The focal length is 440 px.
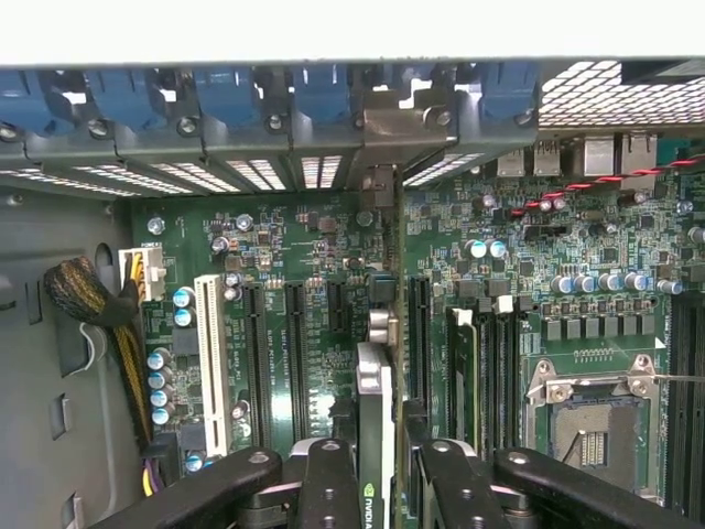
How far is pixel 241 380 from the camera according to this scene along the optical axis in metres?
0.218

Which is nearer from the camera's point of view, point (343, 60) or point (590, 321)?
point (343, 60)

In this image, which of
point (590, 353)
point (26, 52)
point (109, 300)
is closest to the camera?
point (26, 52)

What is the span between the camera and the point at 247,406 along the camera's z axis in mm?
219

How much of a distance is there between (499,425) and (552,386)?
3.5 cm

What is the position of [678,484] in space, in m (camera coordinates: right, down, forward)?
(0.184, 0.121, 0.241)

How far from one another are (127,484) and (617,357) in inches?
10.14

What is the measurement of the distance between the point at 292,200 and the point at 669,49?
6.56 inches

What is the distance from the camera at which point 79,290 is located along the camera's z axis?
144 millimetres

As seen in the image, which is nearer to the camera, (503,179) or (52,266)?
(52,266)

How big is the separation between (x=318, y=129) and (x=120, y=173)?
66mm

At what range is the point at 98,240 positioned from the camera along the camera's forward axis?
0.617 feet

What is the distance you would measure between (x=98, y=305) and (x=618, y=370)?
0.251 meters

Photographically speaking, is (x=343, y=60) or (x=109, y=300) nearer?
(x=343, y=60)

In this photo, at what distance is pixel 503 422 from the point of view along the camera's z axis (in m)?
0.230

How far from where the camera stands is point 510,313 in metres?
0.215

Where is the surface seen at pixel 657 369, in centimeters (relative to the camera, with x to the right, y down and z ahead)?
(16.8, 5.5, 23.6)

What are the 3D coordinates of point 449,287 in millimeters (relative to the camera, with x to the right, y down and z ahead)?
(51, 9, 224)

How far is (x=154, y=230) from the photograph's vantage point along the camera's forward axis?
8.27 inches

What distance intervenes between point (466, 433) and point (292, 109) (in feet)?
0.619

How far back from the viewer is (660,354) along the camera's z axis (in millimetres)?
236

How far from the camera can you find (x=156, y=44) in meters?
0.062

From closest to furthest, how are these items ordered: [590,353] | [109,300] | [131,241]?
[109,300], [131,241], [590,353]
